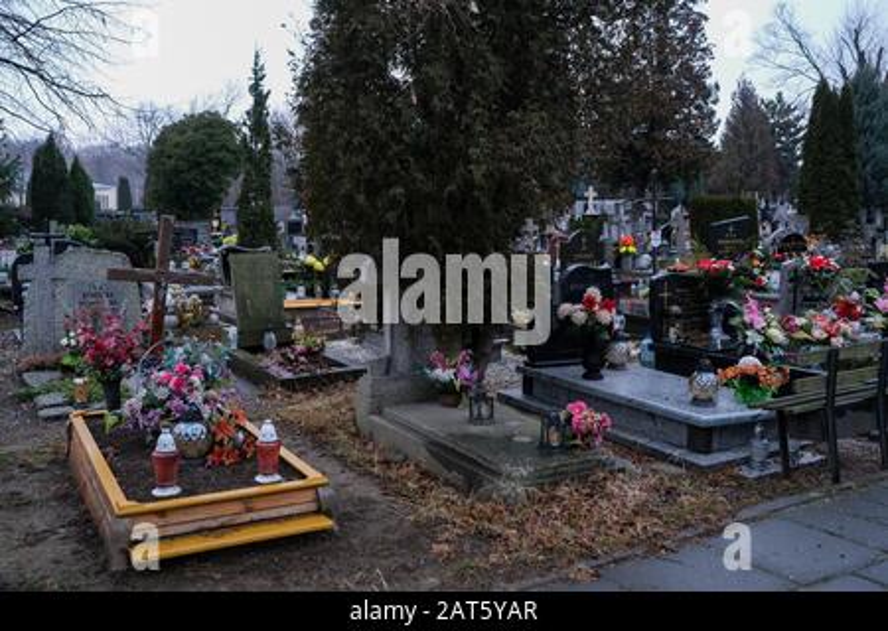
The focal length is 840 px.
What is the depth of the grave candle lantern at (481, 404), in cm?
644.1
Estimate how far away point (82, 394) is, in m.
8.477
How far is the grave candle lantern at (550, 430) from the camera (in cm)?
577.0
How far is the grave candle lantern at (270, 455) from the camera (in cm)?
494.1
